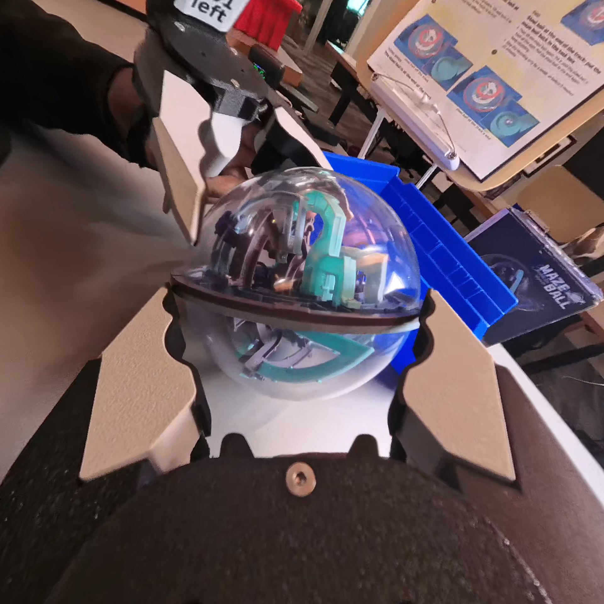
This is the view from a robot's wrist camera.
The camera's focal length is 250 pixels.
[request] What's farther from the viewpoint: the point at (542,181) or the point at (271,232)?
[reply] point at (542,181)
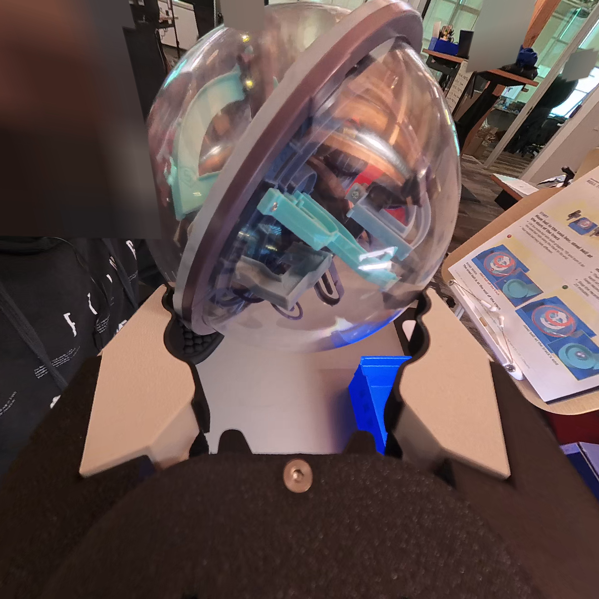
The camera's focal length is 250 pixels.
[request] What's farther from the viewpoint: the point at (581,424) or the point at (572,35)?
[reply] point at (572,35)
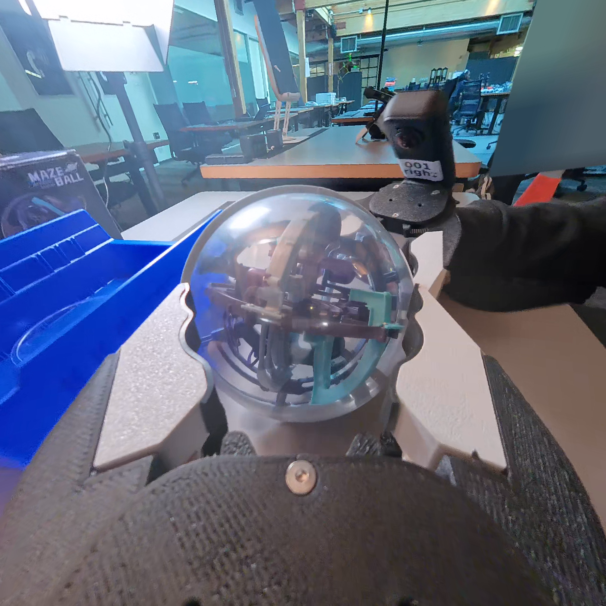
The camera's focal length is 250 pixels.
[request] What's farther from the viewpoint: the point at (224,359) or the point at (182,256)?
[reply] point at (182,256)
